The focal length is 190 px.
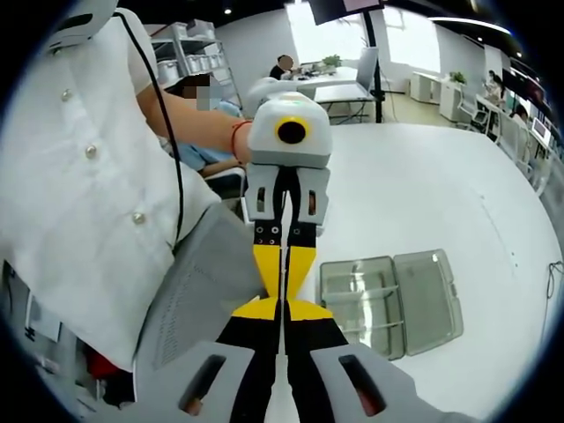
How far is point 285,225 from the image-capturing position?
40.1 centimetres

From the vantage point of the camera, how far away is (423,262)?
9.62 inches

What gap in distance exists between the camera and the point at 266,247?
139 millimetres

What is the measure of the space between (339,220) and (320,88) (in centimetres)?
86.3

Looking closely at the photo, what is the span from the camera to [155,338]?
0.15m

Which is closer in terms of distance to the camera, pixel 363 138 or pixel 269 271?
pixel 269 271

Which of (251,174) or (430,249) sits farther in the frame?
(430,249)

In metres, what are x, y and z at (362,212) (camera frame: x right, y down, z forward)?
(0.172, -0.006, 0.376)

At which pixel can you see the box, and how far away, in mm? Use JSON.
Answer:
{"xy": [388, 304], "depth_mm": 238}

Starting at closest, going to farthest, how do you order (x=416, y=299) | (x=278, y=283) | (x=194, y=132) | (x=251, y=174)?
(x=278, y=283) < (x=251, y=174) < (x=416, y=299) < (x=194, y=132)

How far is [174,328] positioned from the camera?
17.9 centimetres

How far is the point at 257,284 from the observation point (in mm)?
313

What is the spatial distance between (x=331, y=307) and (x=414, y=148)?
0.58m

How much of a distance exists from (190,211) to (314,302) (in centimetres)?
23.4

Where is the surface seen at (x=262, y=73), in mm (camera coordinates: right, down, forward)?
(-417, -2892, 2977)

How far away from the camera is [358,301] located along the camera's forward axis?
25.9 centimetres

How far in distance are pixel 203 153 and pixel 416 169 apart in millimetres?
987

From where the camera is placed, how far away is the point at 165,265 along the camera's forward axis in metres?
0.18
